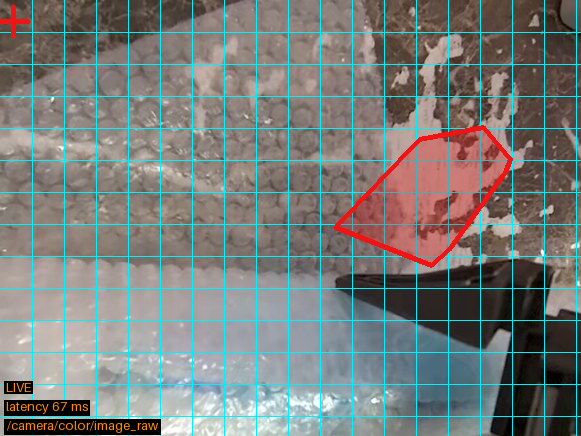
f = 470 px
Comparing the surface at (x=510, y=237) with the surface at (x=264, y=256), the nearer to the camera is the surface at (x=264, y=256).
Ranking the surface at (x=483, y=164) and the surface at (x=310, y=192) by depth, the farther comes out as the surface at (x=483, y=164).
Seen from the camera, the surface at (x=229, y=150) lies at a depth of 8.7 inches.
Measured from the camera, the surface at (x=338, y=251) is 9.8 inches away.
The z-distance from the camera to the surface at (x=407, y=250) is 10.5 inches.
